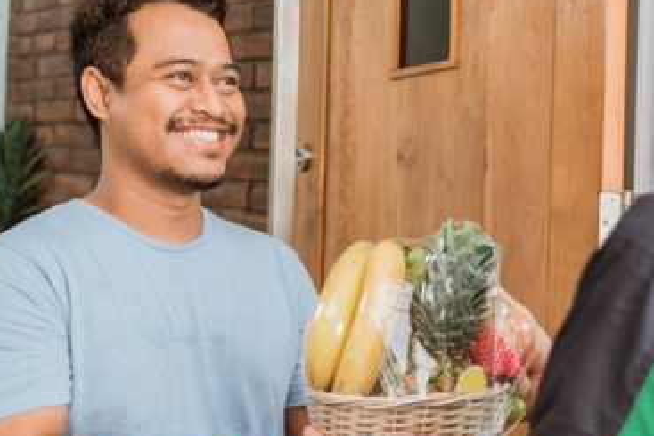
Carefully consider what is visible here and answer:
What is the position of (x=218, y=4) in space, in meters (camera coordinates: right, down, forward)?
(-0.18, -0.36, 2.03)

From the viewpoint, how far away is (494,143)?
2284 millimetres

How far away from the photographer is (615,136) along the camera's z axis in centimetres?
198

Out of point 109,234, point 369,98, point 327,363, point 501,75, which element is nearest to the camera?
point 327,363

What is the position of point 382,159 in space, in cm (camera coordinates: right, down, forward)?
(12, -13, 267)

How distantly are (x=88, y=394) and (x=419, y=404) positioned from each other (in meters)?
0.61

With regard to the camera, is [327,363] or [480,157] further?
[480,157]

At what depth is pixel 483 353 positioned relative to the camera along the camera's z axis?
4.22 ft

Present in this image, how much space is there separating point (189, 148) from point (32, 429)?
1.72 feet

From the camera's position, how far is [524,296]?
2176 mm

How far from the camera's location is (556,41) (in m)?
2.11

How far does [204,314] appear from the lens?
69.6 inches

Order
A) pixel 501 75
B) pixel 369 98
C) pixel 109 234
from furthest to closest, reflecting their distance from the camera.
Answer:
1. pixel 369 98
2. pixel 501 75
3. pixel 109 234

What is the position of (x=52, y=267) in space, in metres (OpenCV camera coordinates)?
(-0.37, 0.07, 1.66)

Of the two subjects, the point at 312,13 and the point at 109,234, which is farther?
the point at 312,13

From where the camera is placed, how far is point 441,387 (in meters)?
1.24

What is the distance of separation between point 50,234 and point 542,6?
97 centimetres

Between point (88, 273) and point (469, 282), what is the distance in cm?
63

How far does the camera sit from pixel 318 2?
9.58ft

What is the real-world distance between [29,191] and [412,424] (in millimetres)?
3824

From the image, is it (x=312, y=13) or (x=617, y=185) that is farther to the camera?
(x=312, y=13)

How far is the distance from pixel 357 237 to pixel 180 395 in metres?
1.12

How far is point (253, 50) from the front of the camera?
12.5 feet
